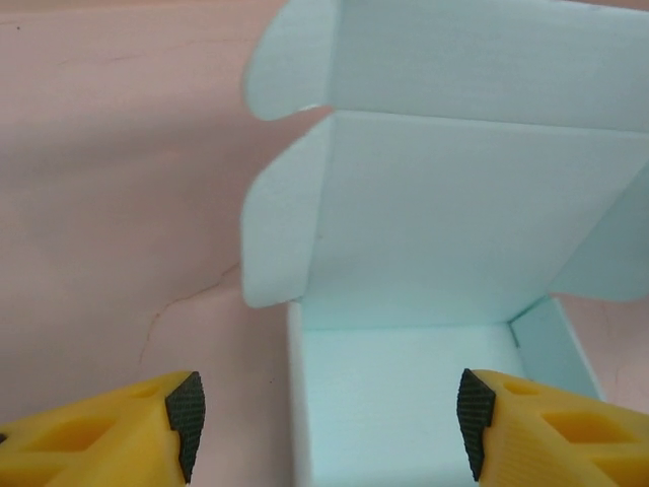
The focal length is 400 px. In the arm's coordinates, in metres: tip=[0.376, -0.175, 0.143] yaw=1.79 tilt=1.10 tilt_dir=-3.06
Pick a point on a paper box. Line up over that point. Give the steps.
Paper box: pixel (456, 244)
Going straight down, the gripper lands at: (266, 465)
Offset right in the image ≈ 0.073 m
Offset up in the image ≈ 0.086 m
Image right, in the arm's axes = (cos(yaw), sin(yaw)) = (cos(1.79), sin(1.79)) = (-0.217, 0.976)
Image up, in the arm's axes = (-sin(yaw), cos(yaw)) = (-0.976, -0.217)
Move = offset right × image right + offset up × image up = 0.073 × (-0.217, 0.976) + 0.086 × (-0.976, -0.217) = (-0.100, 0.053) m
Target = tip + move = (0.376, -0.175) + (-0.100, 0.053) = (0.276, -0.122) m
Length of the move = √((-0.100)² + 0.053²) = 0.113 m
Lined up before the move (within 0.02 m)? 0.113 ≥ 0.02, so no
